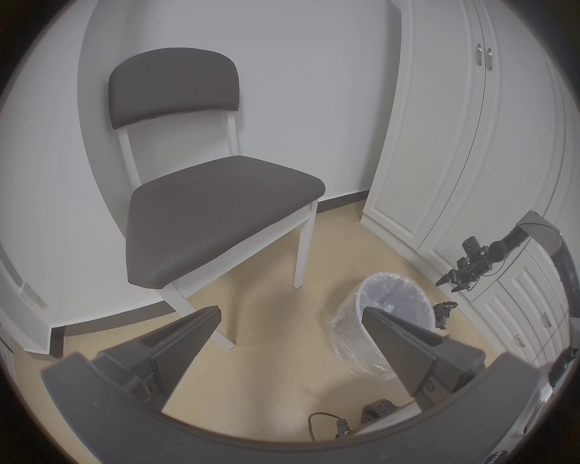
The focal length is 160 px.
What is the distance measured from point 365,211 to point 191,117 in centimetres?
99.1

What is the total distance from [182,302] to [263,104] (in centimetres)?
66.9

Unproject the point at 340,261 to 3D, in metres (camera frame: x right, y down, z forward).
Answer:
(0.250, 0.142, 0.735)

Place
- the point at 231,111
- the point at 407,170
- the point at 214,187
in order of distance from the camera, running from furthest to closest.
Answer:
the point at 407,170 → the point at 231,111 → the point at 214,187

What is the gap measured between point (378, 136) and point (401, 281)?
3.370 feet

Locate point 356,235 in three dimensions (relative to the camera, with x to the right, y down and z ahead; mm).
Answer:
(400, 20, 894)

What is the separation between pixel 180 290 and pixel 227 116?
1.753ft

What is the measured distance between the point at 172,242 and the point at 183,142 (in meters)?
0.466

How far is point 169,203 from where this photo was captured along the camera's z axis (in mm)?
235

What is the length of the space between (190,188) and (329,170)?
31.35 inches

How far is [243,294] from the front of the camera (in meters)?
0.567

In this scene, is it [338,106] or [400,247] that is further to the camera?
[400,247]

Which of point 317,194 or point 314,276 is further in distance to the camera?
point 314,276

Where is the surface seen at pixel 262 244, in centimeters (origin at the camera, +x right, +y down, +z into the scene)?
(-5.1, 2.3, 28.4)

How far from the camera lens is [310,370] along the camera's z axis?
377 millimetres

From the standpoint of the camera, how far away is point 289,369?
379mm

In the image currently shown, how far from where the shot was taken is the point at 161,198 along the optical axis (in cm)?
24.8

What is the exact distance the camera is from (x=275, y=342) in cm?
44.2

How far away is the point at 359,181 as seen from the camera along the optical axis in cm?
109.5

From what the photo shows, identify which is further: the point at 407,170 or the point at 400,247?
the point at 400,247

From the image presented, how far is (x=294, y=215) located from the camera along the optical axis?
327 mm

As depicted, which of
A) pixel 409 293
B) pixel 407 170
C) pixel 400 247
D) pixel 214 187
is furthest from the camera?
pixel 400 247

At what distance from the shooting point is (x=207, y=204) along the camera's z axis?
0.235 meters
